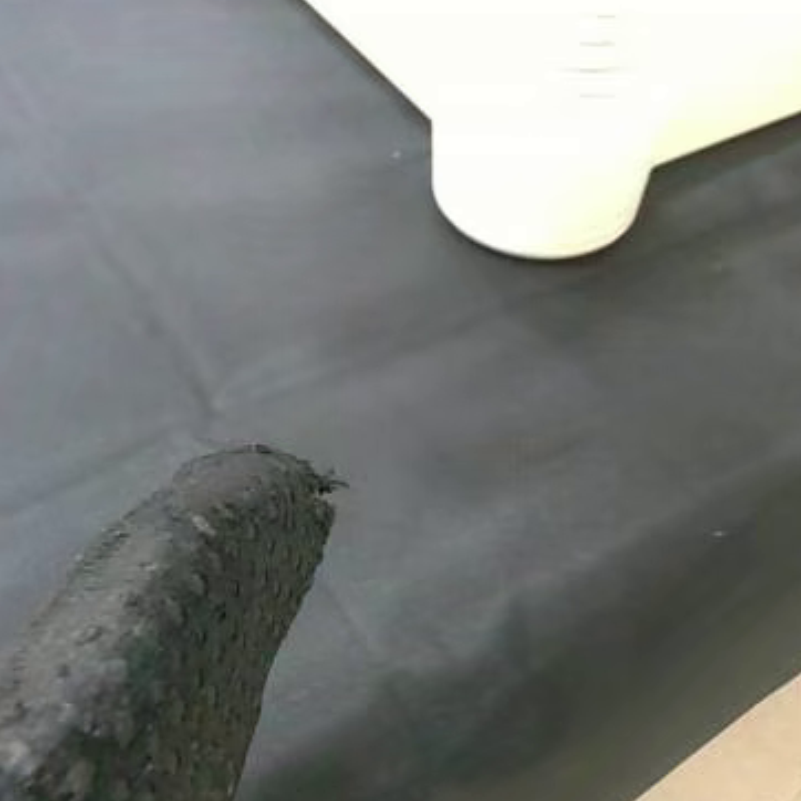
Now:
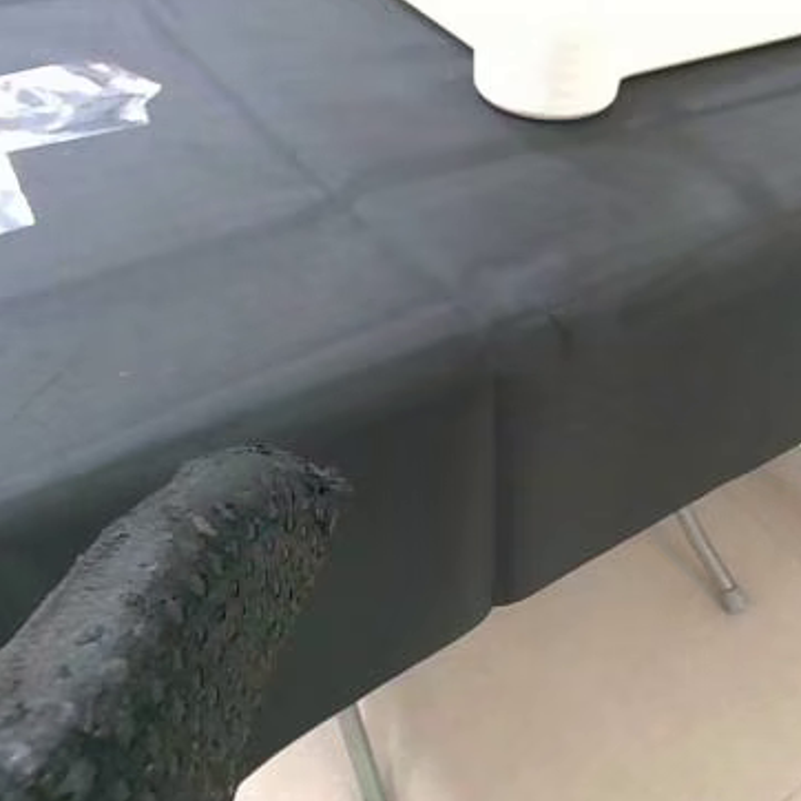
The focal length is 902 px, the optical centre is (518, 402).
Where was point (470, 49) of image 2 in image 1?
[425, 120]
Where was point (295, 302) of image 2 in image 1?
hidden
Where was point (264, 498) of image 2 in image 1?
on the gripper
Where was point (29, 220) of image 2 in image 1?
out of view
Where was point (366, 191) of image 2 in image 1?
[261, 401]
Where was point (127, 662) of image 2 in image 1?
on the gripper
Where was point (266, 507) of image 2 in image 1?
on the gripper
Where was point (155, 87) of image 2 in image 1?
out of view
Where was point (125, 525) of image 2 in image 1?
on the gripper
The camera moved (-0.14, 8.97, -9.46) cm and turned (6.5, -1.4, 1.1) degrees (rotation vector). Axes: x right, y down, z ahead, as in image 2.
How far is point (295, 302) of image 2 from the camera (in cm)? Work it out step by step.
Match in image 1: hidden, so can't triangulate
Depth by eye: about 24.4 cm
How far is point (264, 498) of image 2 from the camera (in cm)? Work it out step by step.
Match in image 1: it moves with the camera, so can't triangulate
Depth by eye: about 8.6 cm
